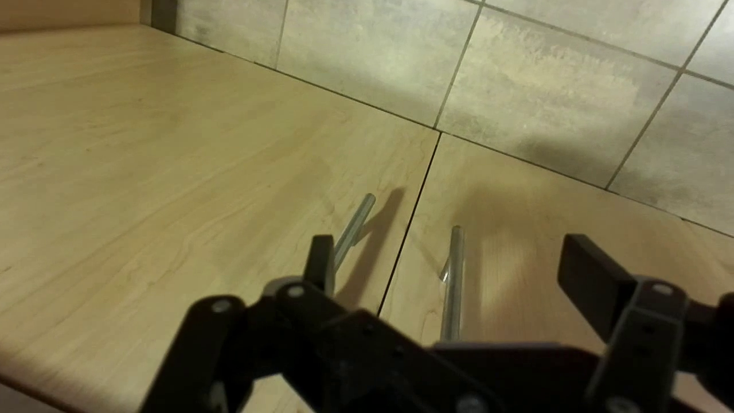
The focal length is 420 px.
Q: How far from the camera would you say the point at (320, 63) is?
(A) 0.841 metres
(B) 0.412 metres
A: (A) 0.841 metres
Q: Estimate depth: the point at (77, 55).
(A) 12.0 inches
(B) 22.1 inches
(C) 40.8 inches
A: (B) 22.1 inches
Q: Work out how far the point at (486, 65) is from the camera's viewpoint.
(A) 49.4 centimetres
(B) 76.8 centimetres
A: (B) 76.8 centimetres
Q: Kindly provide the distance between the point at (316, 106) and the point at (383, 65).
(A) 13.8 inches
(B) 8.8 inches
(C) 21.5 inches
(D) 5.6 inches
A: (B) 8.8 inches
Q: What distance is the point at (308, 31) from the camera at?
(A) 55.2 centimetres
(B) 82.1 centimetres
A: (B) 82.1 centimetres
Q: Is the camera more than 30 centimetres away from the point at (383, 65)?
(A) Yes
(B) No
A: (A) Yes
